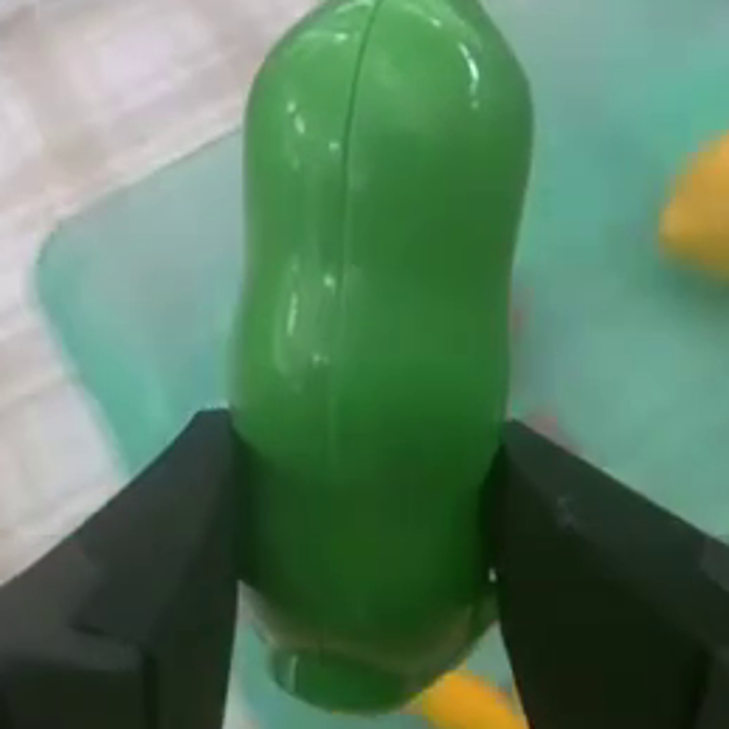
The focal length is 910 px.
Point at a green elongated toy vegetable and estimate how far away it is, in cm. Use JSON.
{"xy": [389, 94], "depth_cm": 8.9}
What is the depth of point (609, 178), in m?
0.30
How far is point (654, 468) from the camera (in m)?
0.25
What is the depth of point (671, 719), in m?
0.07
